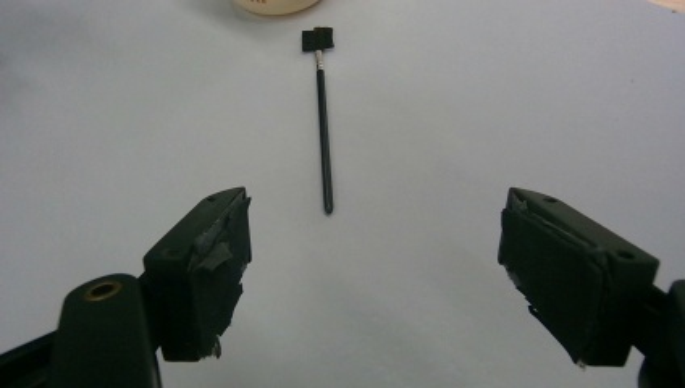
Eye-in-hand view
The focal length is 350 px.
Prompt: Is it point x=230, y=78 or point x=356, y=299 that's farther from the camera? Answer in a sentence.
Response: Point x=230, y=78 sits farther back.

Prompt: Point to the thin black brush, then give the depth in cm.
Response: x=323, y=128, 23.8 centimeters

